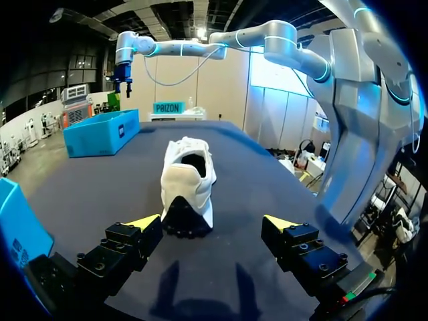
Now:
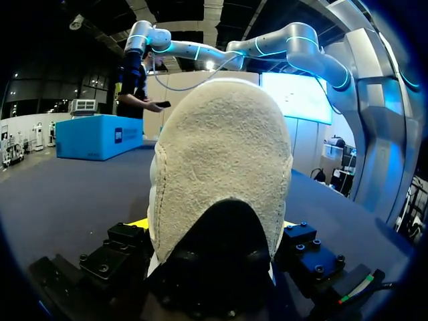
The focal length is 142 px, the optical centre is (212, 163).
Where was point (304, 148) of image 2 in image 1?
[294, 120]
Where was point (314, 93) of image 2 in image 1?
hidden
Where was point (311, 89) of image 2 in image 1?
hidden
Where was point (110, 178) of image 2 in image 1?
[126, 170]
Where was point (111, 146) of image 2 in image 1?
[117, 141]
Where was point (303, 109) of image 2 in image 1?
[292, 84]
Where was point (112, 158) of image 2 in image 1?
[119, 151]
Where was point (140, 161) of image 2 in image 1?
[144, 150]
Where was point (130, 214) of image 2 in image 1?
[148, 194]
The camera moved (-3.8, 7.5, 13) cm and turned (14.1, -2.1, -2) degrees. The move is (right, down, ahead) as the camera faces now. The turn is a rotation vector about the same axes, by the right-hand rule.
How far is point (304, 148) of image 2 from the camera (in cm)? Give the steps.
Match in image 1: (294, 120)
Lens distortion: too large to triangulate
Depth by eye ≈ 216.7 cm
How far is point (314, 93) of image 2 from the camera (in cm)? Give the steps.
Match in image 1: hidden, so can't triangulate
Depth by eye ≈ 135.3 cm
